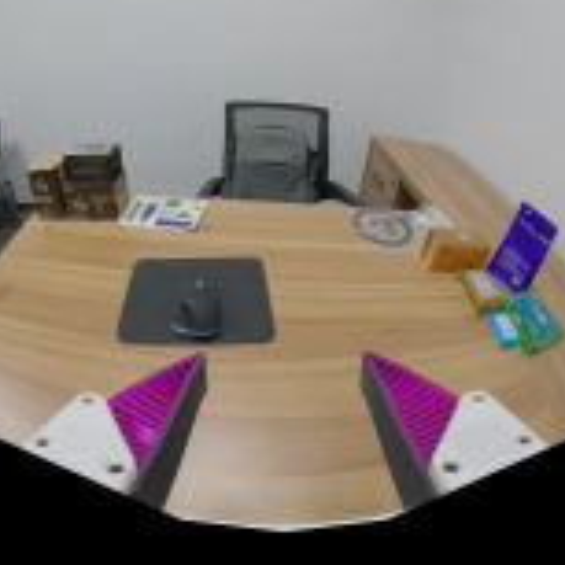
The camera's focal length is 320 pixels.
[request] Depth reading at point [245, 35] in m?
[reply] 1.34
[request] Depth reading at point [149, 127] in m?
[reply] 1.64
[request] Depth reading at point [134, 60] in m?
[reply] 1.36
[request] Depth reading at point [249, 79] in m?
[reply] 1.51
[request] Depth reading at point [108, 27] in m?
[reply] 1.19
[request] Depth reading at point [275, 175] in m?
[reply] 1.12
[request] Give me the direct distance from point [149, 127] to point [108, 27]. (Unit: m)
[reply] 0.71
[request] Not the pixel distance, the real one: how far is point [275, 175] from point [134, 60] in m?
[reply] 1.20
